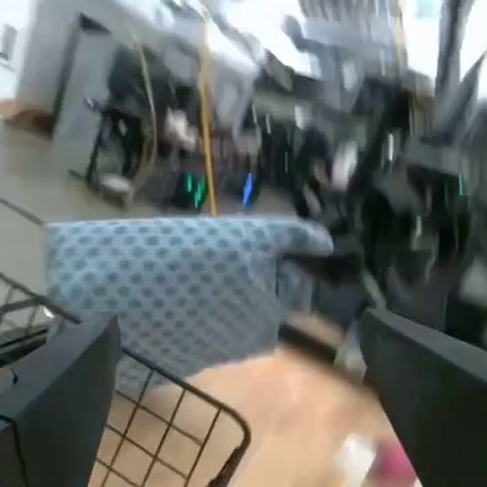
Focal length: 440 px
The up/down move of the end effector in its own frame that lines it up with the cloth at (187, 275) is 97 mm down.
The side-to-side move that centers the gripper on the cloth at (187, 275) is 23 mm left.
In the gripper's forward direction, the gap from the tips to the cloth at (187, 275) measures 254 mm.
